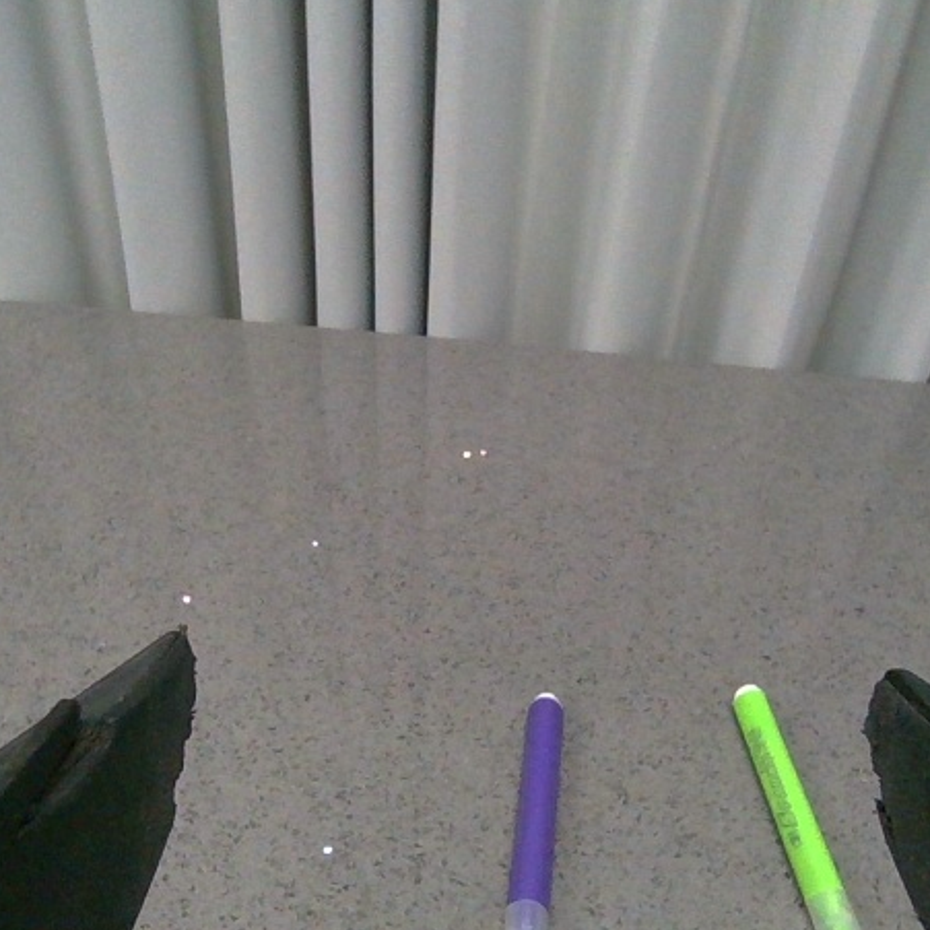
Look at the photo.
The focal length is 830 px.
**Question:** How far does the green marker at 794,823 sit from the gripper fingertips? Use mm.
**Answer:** 268

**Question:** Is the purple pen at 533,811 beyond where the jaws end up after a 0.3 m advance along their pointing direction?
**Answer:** no

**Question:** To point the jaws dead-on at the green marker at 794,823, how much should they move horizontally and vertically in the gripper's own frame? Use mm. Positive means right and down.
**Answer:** 123, 199

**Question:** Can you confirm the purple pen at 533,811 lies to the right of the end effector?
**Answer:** yes

